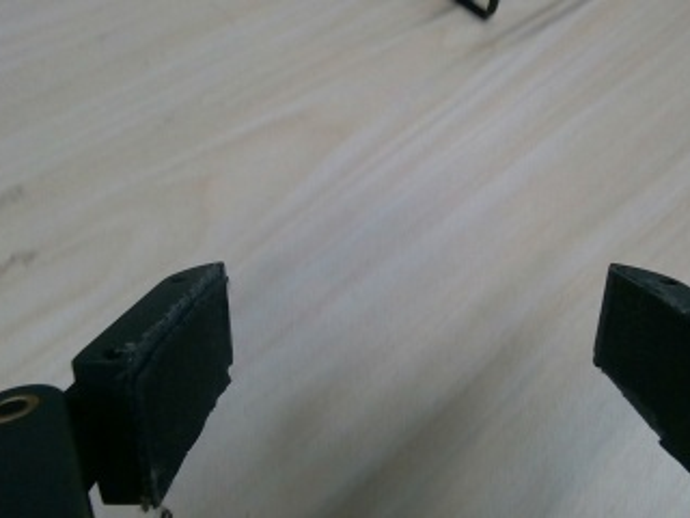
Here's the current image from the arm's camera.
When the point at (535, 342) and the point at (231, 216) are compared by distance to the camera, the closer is the point at (535, 342).
